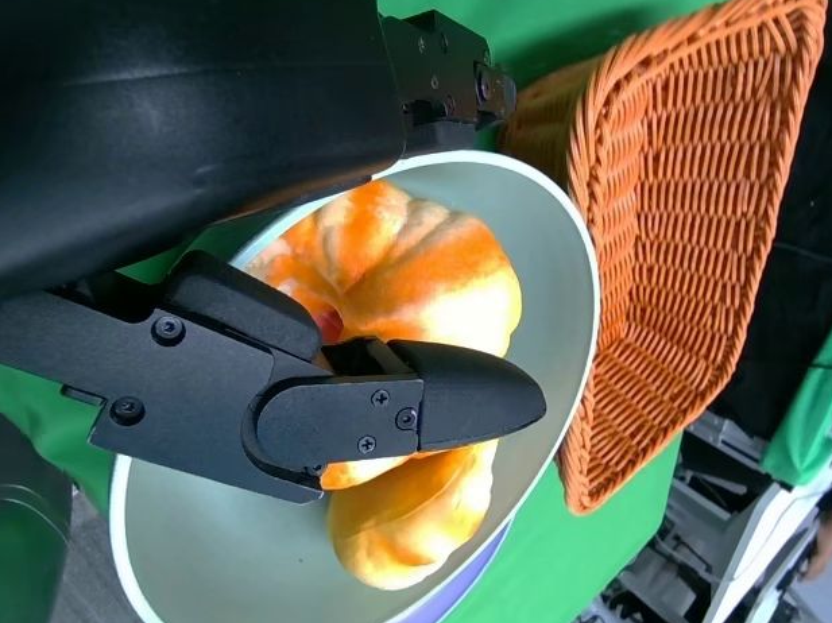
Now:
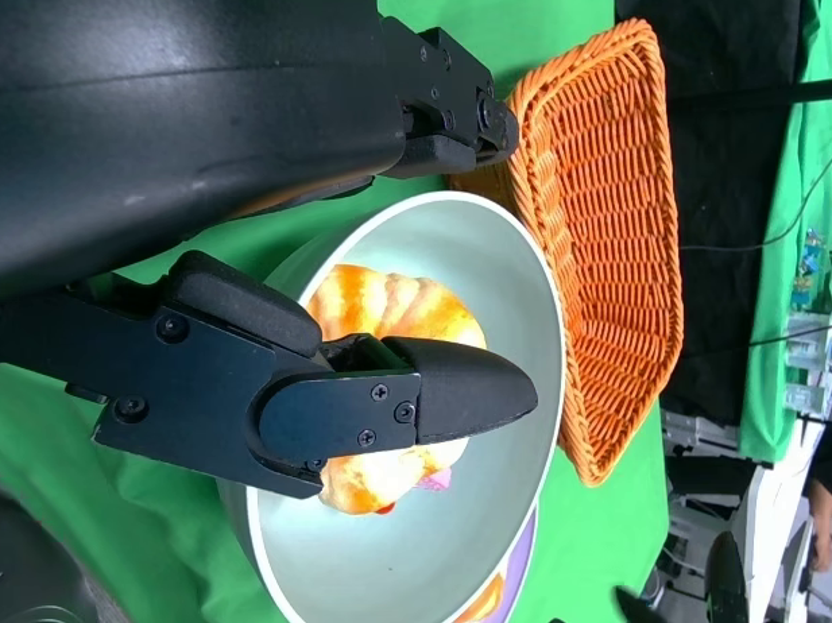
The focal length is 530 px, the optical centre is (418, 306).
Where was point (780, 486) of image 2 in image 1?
[793, 501]
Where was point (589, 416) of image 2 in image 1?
[600, 432]
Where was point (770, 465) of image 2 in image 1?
[789, 487]
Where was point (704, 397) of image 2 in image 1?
[742, 402]
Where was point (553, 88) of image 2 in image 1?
[657, 64]
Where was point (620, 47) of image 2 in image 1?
[771, 13]
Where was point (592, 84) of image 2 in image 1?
[718, 52]
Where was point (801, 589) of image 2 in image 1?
[779, 588]
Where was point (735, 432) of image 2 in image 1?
[763, 445]
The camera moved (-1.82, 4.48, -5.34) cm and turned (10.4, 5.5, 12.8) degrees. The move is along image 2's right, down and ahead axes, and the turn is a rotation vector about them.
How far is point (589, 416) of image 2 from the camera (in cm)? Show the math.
Same point in image 1: (600, 432)
Lens distortion: small
Without the rotation = (600, 432) rotated by (-10.4, -5.5, -12.8) degrees = (588, 493)
Shift in y = 493 - 416 = 77 px
Pixels from centre = 493 - 306 = 187 px
Depth = (focal length * move down - pixels from centre * move ahead) / shift = (530 * 4.48 - 187 * (-5.34)) / 77 = (2374.4 - (-998.58)) / 77 = 3372.98 / 77 = 43.8 cm
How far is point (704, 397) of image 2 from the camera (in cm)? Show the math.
Same point in image 1: (742, 402)
Lens distortion: small
Without the rotation = (742, 402) rotated by (-10.4, -5.5, -12.8) degrees = (710, 428)
Shift in y = 428 - 397 = 31 px
Pixels from centre = 428 - 306 = 122 px
Depth = (focal length * move down - pixels from centre * move ahead) / shift = (530 * 4.48 - 122 * (-5.34)) / 31 = (2374.4 - (-651.48)) / 31 = 3025.88 / 31 = 97.6 cm
